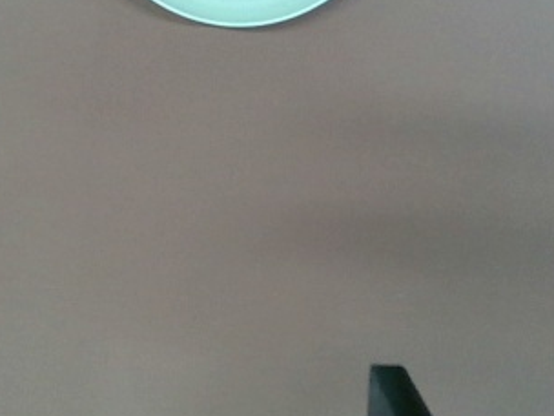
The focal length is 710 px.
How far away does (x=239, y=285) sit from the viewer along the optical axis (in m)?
0.603

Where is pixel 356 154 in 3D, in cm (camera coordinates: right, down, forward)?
(6.2, -4.4, 56.9)

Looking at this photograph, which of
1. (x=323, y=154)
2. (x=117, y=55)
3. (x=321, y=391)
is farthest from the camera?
(x=321, y=391)

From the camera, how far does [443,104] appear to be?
561mm

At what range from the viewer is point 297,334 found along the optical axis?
0.626 metres

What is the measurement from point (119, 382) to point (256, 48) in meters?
0.315

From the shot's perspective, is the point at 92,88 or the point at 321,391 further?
the point at 321,391

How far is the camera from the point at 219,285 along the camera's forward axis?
1.973ft

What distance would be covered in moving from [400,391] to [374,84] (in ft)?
1.421

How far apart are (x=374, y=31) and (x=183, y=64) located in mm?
148

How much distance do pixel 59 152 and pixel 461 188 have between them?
1.067 ft

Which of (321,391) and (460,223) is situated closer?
(460,223)

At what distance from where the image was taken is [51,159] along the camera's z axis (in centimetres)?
54.6

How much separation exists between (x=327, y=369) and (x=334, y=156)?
19.6 centimetres

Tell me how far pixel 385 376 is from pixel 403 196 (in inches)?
17.70

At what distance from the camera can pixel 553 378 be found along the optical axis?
0.667m

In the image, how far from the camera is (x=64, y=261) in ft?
1.903

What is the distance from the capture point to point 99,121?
539 millimetres

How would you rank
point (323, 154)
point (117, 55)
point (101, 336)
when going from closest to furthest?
point (117, 55)
point (323, 154)
point (101, 336)

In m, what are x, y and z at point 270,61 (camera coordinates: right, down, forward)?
(-0.005, -0.113, 0.534)

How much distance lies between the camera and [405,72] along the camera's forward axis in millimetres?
548

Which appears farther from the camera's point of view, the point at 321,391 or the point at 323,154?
the point at 321,391

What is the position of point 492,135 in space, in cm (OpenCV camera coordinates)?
(17.1, -5.8, 57.5)
